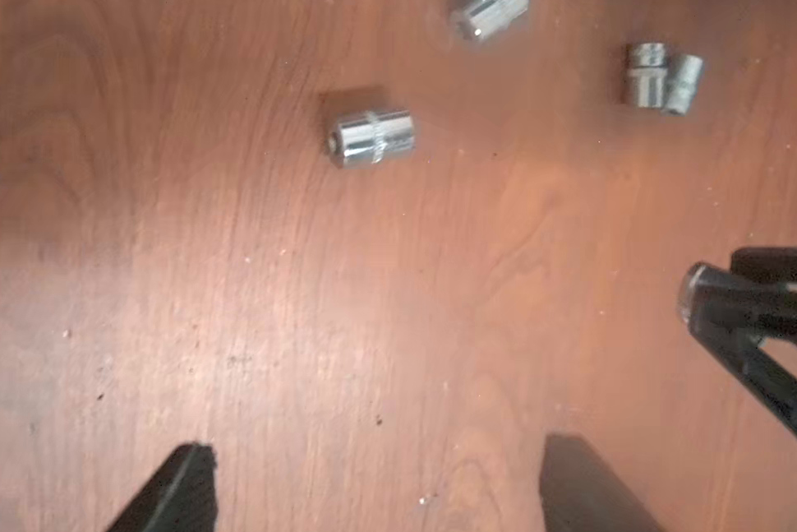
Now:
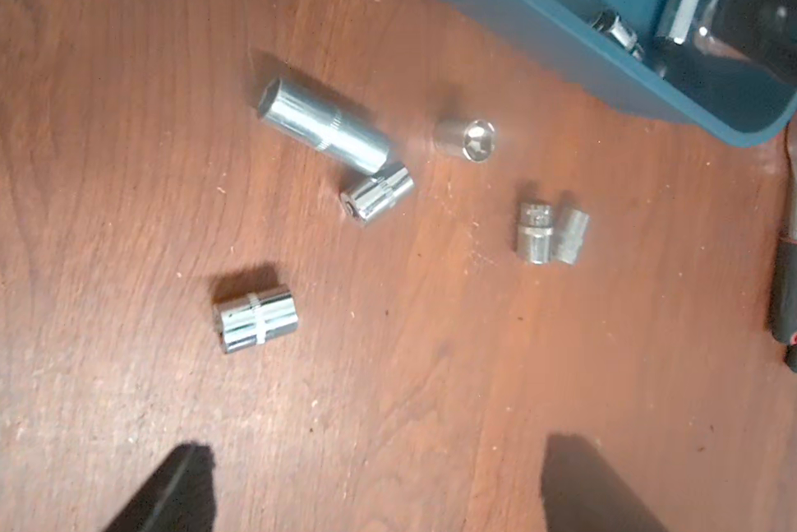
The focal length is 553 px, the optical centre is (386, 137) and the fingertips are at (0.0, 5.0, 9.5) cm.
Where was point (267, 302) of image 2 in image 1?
[384, 118]
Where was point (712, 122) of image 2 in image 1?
out of view
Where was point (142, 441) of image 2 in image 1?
[259, 263]
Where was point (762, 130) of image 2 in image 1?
out of view
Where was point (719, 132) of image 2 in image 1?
out of view
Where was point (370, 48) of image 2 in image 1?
out of view
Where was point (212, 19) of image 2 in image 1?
out of view
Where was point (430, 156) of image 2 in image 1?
out of view
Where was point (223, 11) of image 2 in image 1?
out of view
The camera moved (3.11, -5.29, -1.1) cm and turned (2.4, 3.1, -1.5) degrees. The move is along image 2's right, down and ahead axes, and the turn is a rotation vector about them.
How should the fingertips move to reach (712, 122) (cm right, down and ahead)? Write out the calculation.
In image 1: out of view, so can't triangulate
Depth ≈ 21.7 cm
Right of the camera = (x - centre x) · depth / focal length = (712 - 386) · 21.7 / 553 = 12.8 cm
Down from the camera = (y - centre y) · depth / focal length = (122 - 137) · 21.7 / 553 = -0.6 cm
Offset = (right, down, depth) - fingertips = (12.8, -0.6, 21.7) - (0.0, 5.0, 9.5) = (12.8, -5.6, 12.2) cm
Would the fingertips close on that exact spot? no
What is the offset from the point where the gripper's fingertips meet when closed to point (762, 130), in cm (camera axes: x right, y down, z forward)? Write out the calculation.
In image 1: out of view, so can't triangulate
Depth ≈ 23.2 cm
Right of the camera = (x - centre x) · depth / focal length = (762 - 386) · 23.2 / 553 = 15.8 cm
Down from the camera = (y - centre y) · depth / focal length = (130 - 137) · 23.2 / 553 = -0.3 cm
Offset = (right, down, depth) - fingertips = (15.8, -0.3, 23.2) - (0.0, 5.0, 9.5) = (15.8, -5.3, 13.7) cm
Would the fingertips close on that exact spot? no
